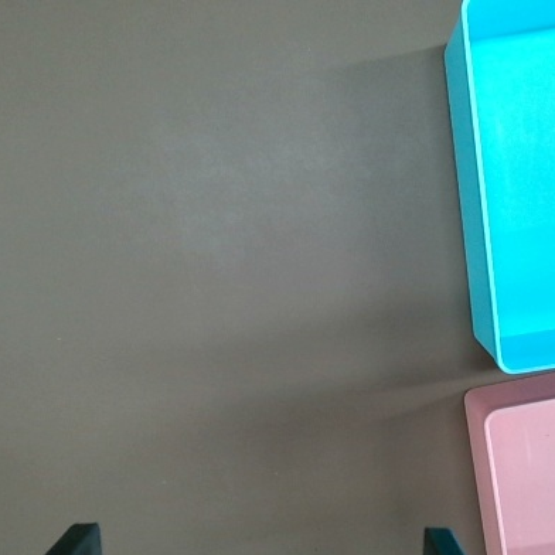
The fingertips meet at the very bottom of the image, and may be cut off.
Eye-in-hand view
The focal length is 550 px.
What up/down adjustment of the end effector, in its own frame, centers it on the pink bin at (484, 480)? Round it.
Down by 13 cm
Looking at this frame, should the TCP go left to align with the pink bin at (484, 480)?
No
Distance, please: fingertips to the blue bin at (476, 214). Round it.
Around 41 cm
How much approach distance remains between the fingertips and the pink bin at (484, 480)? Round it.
Around 38 cm
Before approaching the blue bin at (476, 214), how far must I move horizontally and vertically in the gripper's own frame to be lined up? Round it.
Right by 17 cm, up by 14 cm
